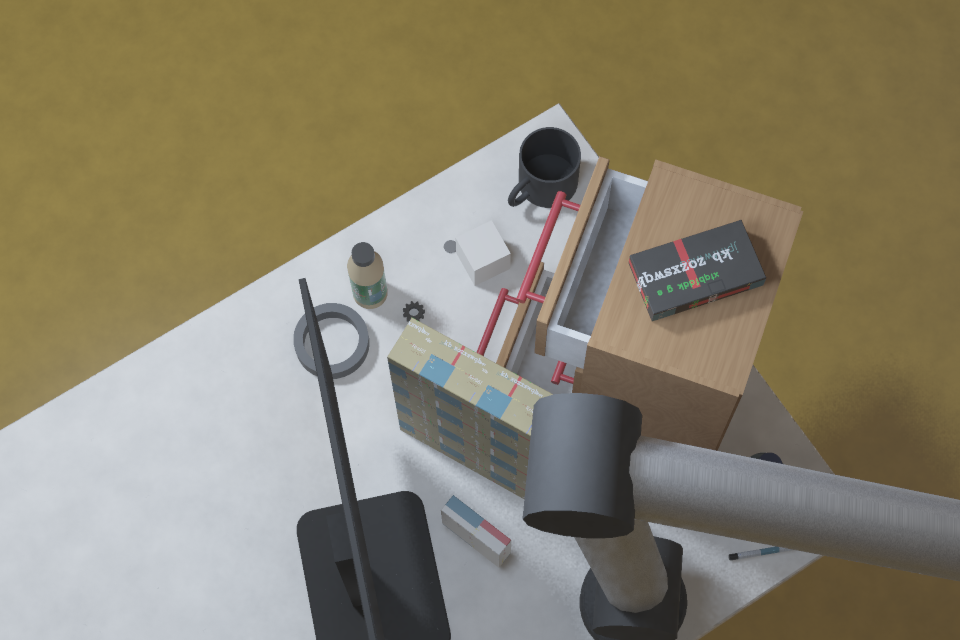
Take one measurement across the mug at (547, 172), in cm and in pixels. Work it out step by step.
Physical span ~ 11.2 cm
Opposite edges: (539, 206), (558, 128)
Apparent span = sqrt((558 - 539)**2 + (206 - 128)**2) = 80 px
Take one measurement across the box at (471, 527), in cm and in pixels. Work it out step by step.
Physical span ~ 10.1 cm
Opposite edges: (444, 506), (507, 556)
Apparent span = sqrt((507 - 444)**2 + (556 - 506)**2) = 80 px
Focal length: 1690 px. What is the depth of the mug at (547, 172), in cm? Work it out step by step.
Depth = focal length * physical span / apparent span = 1690 * 11.2 / 80 = 236.6 cm
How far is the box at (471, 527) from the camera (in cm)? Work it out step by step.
Depth = focal length * physical span / apparent span = 1690 * 10.1 / 80 = 213.4 cm
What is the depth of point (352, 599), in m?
2.127
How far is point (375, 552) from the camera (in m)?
2.196
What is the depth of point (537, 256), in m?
1.890
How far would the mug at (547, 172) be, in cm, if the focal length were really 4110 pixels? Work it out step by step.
Depth = focal length * physical span / apparent span = 4110 * 11.2 / 80 = 575.4 cm
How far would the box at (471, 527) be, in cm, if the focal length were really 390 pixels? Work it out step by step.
Depth = focal length * physical span / apparent span = 390 * 10.1 / 80 = 49.2 cm
